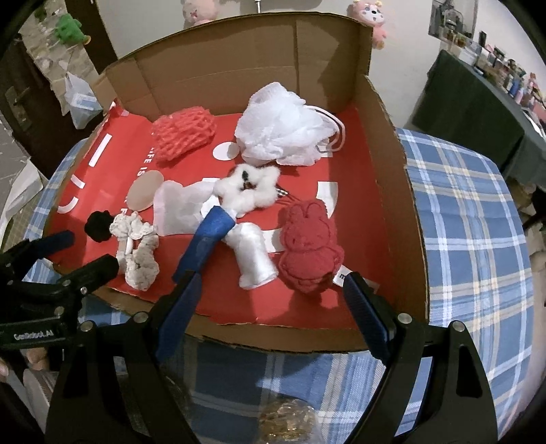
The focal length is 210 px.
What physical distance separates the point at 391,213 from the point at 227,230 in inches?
4.89

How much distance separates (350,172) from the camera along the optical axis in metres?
0.194

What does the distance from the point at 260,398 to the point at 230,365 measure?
0.036m

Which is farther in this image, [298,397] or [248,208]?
[248,208]

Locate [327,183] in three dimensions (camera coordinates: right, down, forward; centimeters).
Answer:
(5.5, -3.4, 20.0)

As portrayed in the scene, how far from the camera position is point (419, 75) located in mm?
718

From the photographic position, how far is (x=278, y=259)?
6.60 inches

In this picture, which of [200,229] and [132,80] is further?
[132,80]

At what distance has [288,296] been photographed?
152mm

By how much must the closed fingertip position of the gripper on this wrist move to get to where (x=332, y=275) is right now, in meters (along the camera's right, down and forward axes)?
(0.040, 0.002, 0.003)

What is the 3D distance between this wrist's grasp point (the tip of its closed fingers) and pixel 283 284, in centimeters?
3.2

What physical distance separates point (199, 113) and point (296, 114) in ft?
0.386

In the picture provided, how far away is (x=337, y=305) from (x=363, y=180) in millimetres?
110

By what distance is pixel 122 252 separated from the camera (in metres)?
0.165

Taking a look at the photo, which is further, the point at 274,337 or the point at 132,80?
the point at 132,80

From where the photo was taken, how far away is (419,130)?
0.942 m

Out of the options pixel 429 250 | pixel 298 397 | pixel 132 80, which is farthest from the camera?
pixel 132 80

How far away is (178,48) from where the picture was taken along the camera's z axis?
0.177 meters

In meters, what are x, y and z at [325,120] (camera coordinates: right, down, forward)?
(0.051, -0.092, 0.180)

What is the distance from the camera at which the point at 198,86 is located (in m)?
0.232

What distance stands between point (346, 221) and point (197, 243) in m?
0.126

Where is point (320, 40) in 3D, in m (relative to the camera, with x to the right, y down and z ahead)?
(0.054, -0.192, 0.164)

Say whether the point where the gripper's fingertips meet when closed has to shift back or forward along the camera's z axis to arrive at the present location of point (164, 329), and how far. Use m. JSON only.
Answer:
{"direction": "back", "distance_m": 0.063}

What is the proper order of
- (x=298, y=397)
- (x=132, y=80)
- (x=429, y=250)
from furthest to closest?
1. (x=132, y=80)
2. (x=429, y=250)
3. (x=298, y=397)

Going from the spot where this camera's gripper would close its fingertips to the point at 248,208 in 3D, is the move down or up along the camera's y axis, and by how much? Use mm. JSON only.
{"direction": "up", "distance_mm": 45}

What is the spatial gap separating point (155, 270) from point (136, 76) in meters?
0.270

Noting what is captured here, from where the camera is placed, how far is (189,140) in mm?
214
